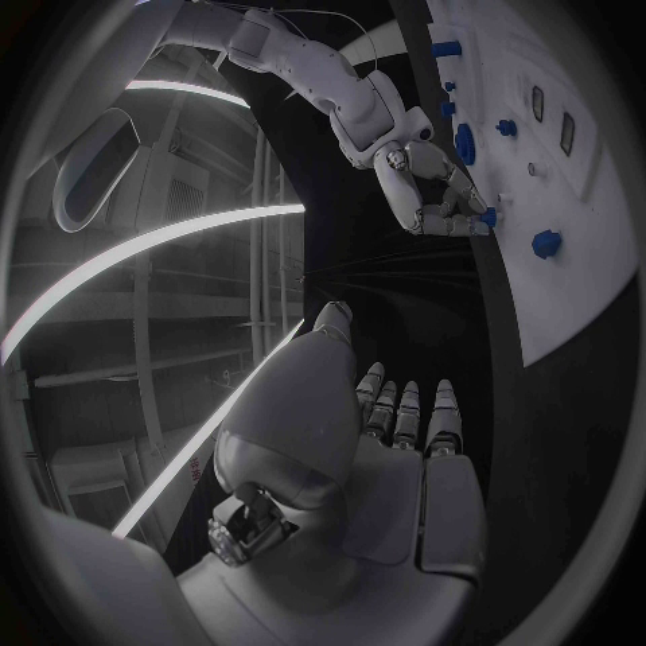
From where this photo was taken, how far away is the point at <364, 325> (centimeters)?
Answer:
106.6 cm
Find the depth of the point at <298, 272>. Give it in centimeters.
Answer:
296.8 cm
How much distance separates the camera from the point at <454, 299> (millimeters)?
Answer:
782 mm
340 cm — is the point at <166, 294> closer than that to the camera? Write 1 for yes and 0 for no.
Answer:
1
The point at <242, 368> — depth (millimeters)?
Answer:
2228 mm
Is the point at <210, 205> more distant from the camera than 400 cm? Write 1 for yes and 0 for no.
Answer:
0
